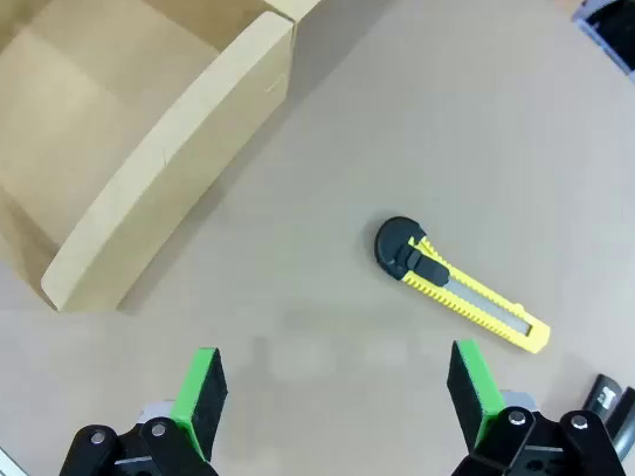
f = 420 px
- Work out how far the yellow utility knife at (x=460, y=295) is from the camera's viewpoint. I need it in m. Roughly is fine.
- ~0.27 m
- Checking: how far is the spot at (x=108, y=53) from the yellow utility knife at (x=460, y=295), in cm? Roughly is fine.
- ~31 cm
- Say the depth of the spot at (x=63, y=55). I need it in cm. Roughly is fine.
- ~27 cm
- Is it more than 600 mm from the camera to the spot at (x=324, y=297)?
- no
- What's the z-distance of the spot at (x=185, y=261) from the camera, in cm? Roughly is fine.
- ~26 cm
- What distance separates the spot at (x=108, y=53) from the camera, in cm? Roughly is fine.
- ~27 cm
